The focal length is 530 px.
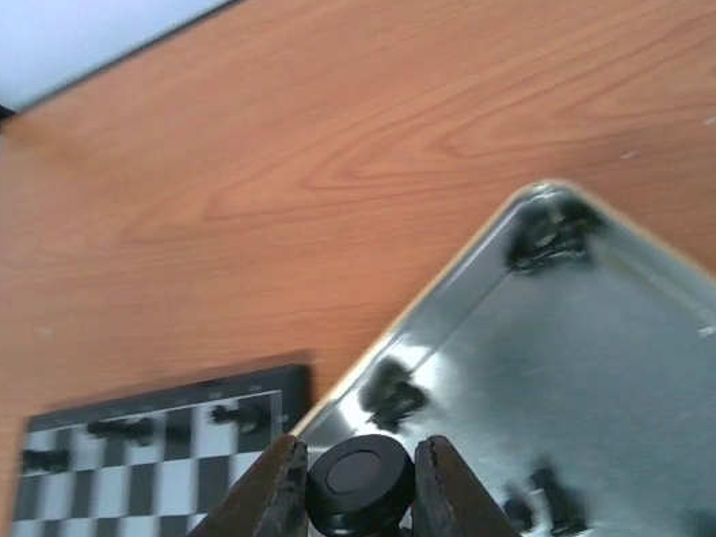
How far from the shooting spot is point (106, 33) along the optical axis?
22.75 inches

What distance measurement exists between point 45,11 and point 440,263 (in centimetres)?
52.3

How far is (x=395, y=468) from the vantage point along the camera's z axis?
0.09 meters

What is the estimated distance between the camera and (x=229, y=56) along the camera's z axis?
456mm

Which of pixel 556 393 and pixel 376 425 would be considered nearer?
pixel 556 393

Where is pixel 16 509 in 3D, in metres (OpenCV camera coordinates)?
(-0.261, 0.185, 0.400)

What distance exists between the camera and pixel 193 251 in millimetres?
405

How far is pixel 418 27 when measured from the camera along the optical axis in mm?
351

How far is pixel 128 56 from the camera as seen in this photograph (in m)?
0.59

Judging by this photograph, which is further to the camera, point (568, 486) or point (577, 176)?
point (577, 176)

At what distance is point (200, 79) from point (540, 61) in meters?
0.30

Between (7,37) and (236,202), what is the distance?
417 millimetres

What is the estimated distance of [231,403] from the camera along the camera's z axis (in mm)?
318

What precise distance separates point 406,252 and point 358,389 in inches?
3.63

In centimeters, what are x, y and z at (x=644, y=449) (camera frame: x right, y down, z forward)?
(11.8, 7.4, 21.4)

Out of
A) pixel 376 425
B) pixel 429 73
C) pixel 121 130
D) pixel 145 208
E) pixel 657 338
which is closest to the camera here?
pixel 657 338

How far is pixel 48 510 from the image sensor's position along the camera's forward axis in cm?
37.9

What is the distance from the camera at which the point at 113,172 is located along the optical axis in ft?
1.65

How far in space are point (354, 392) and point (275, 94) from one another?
0.846 ft

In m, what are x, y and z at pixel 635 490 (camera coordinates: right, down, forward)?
(0.113, 0.090, 0.212)

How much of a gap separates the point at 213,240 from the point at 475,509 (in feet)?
1.17

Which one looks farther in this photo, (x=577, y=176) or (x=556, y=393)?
(x=577, y=176)

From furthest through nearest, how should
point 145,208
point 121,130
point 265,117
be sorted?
point 121,130
point 145,208
point 265,117
